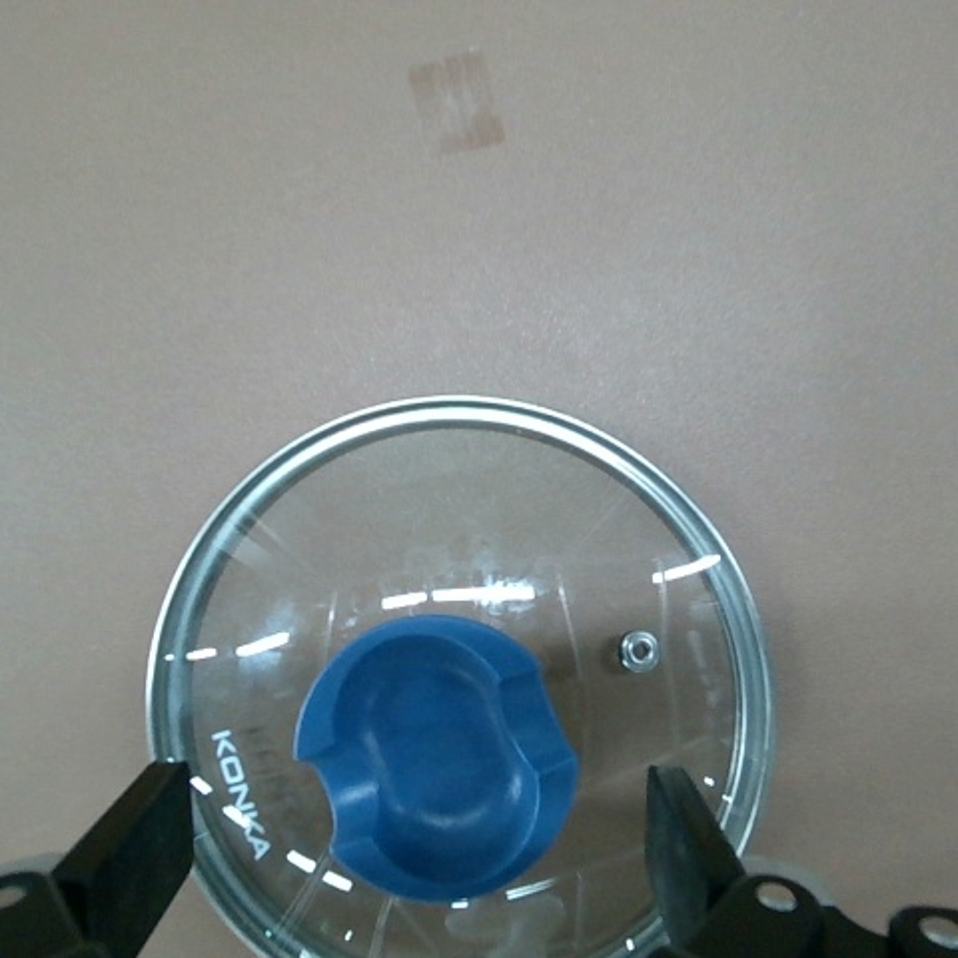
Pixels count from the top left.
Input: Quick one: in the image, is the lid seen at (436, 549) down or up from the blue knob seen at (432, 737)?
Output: up
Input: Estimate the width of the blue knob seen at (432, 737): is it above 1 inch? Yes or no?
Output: yes
